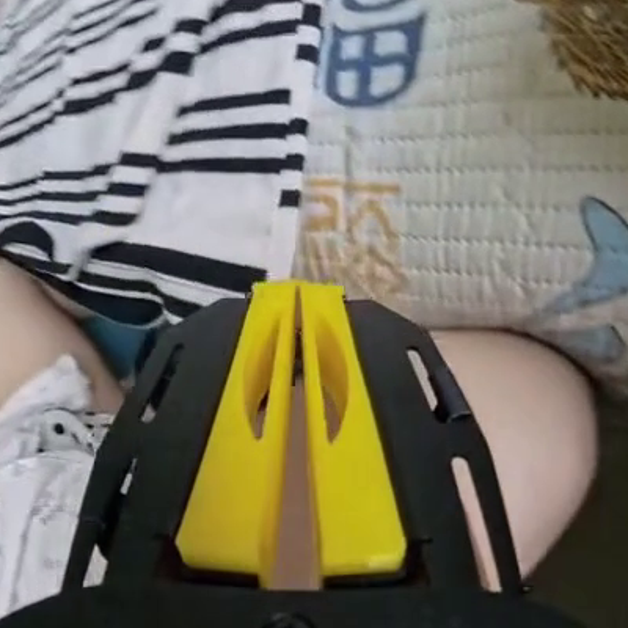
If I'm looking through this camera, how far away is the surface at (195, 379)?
3.4 inches
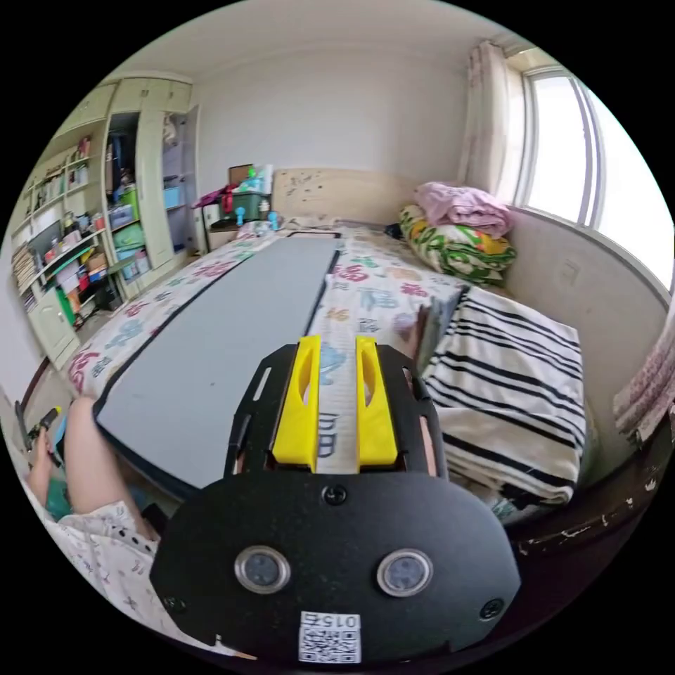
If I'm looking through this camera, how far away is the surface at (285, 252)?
44.1 inches
